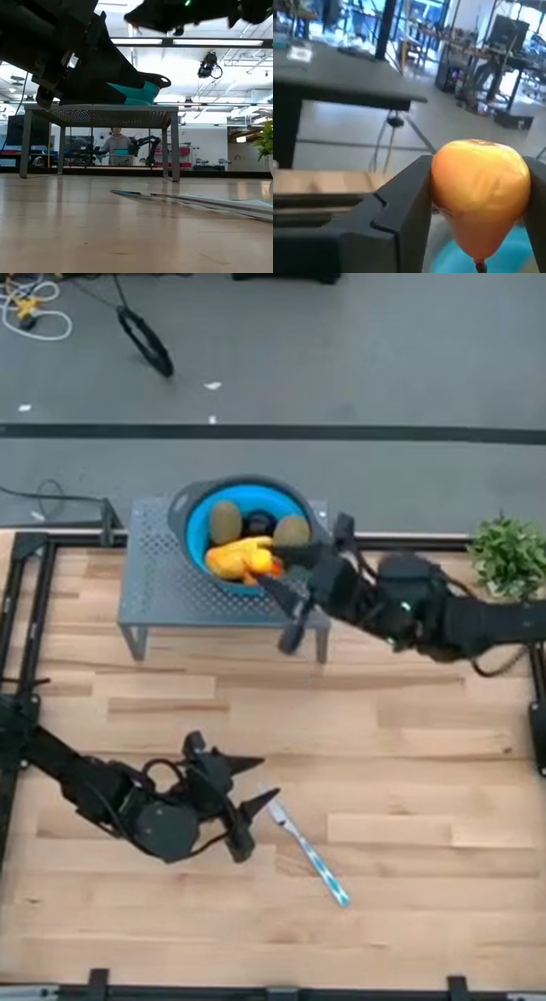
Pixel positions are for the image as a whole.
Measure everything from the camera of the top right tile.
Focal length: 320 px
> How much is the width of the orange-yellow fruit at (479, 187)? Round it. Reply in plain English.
The width across the orange-yellow fruit at (479, 187) works out to 3 centimeters.
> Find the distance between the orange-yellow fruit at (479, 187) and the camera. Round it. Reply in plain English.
The orange-yellow fruit at (479, 187) appears at a camera distance of 9 centimeters.
